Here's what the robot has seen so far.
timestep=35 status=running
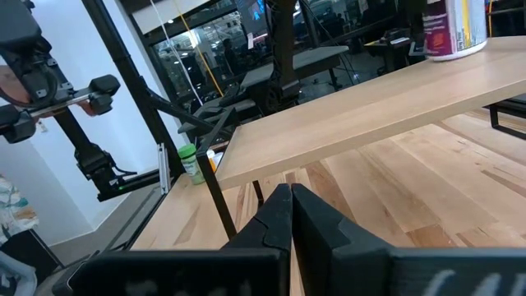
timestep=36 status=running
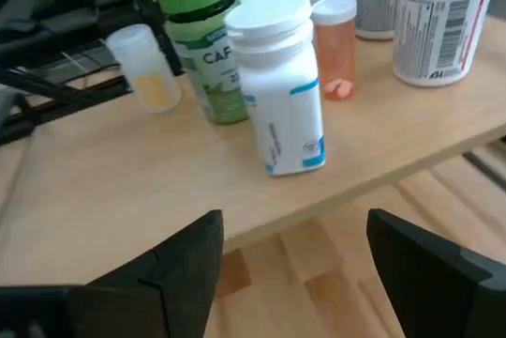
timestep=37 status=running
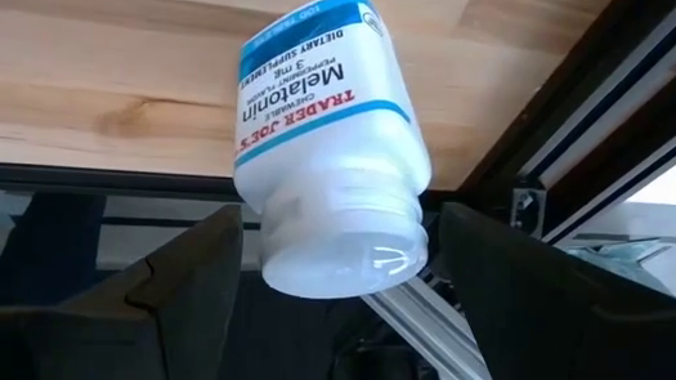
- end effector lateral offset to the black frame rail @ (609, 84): 3.8 inches to the right
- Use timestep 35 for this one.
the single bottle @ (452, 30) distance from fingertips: 13.4 inches
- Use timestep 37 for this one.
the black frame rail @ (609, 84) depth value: 5.8 inches
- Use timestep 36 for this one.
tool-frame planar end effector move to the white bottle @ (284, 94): 0.2 inches to the left / 1.5 inches up
